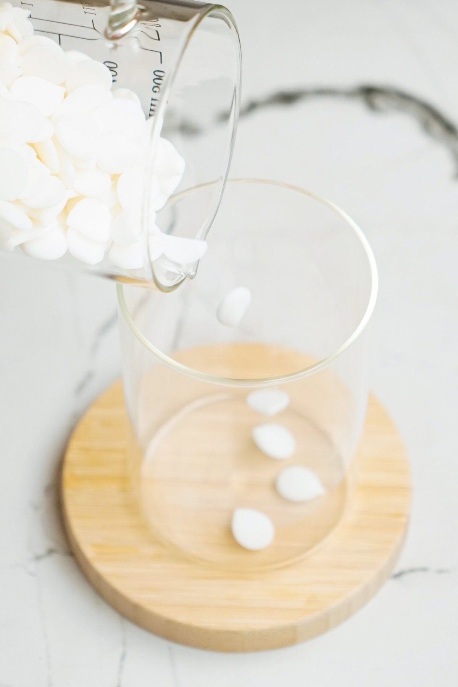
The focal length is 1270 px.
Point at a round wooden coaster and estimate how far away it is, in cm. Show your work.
Position in the image: (232, 591)
Edges: (67, 534), (395, 561)
Size in pixels = sqrt((395 - 67)^2 + (561 - 534)^2) = 329 px
True size ≈ 10.8 cm
Distance from the camera = focal length * true size / size in pixels = 1270 * 10.8 / 329 = 41.7 cm
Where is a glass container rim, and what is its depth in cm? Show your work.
Position in the image: (291, 374)
Edges: (168, 366), (372, 251)
Size in pixels = sqrt((372 - 168)^2 + (366 - 251)^2) = 234 px
True size ≈ 7.1 cm
Distance from the camera = focal length * true size / size in pixels = 1270 * 7.1 / 234 = 38.5 cm
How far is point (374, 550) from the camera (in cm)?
41.8
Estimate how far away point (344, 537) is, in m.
0.42
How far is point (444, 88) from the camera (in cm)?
57.6
